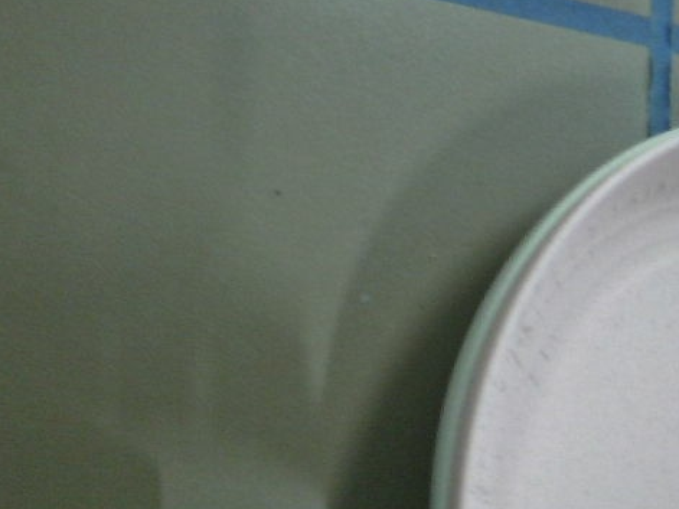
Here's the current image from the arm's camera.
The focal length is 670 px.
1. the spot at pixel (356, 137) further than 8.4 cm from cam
Yes.
